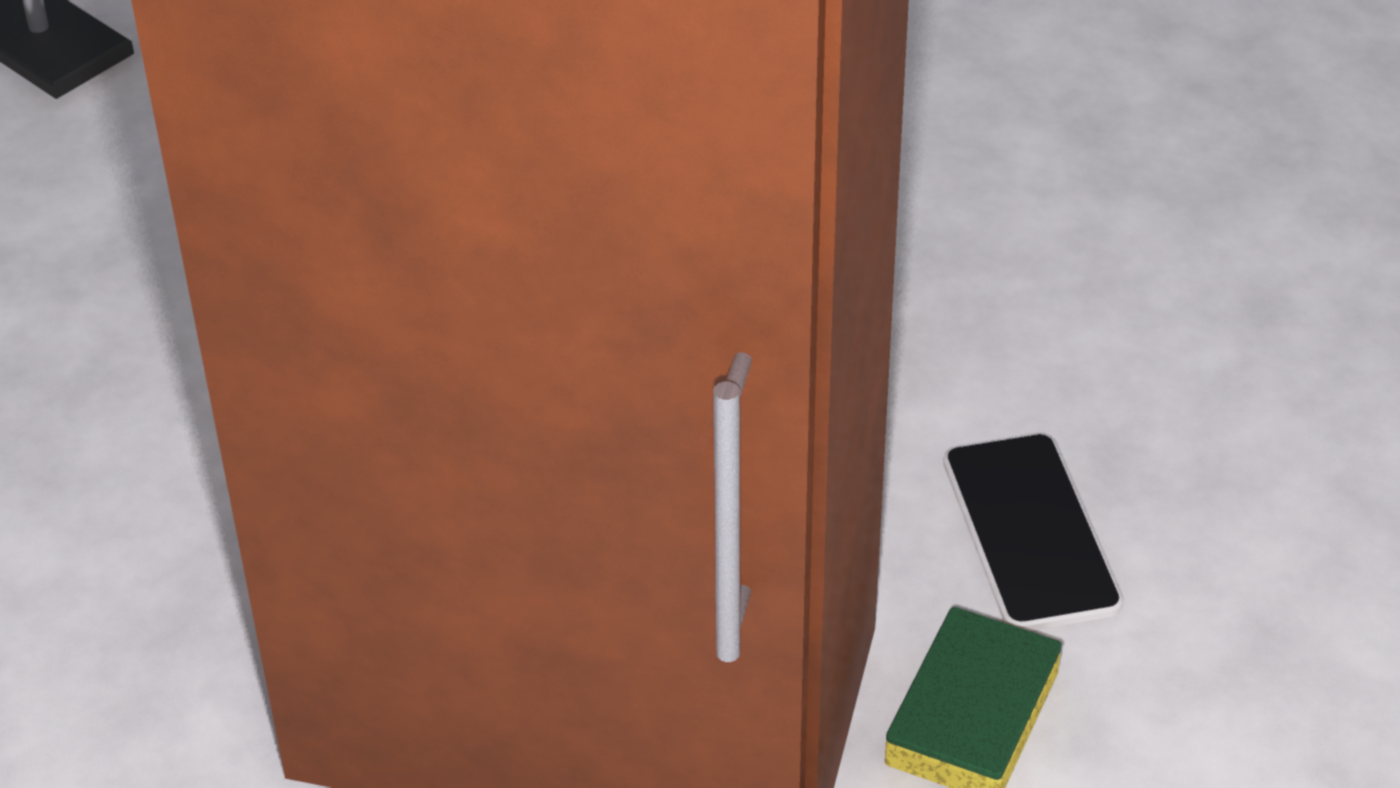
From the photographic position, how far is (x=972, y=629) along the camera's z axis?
1.478 metres

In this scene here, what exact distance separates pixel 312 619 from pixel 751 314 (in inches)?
13.40

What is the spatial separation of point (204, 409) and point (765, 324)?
0.625 metres

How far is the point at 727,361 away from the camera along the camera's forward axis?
1139 mm

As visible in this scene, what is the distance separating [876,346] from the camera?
1300mm

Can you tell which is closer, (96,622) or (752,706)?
(752,706)

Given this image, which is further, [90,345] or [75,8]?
[75,8]

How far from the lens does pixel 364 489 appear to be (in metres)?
1.256

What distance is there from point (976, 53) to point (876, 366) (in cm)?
63.2

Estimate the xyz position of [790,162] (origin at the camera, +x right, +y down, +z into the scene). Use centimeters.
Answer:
(3.6, -9.1, 105.4)

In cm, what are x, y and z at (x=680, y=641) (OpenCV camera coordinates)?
(-0.9, 11.8, 127.7)

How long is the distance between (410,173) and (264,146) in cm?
6.4

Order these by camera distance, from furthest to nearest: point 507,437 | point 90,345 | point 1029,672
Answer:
point 90,345 > point 1029,672 > point 507,437

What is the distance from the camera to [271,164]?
1123mm

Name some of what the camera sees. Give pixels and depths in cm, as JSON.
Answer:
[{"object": "phone", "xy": [1032, 532], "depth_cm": 155.4}]

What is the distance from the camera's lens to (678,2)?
101.2cm

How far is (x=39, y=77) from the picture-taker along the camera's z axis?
186.4 centimetres

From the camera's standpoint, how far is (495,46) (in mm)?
1049
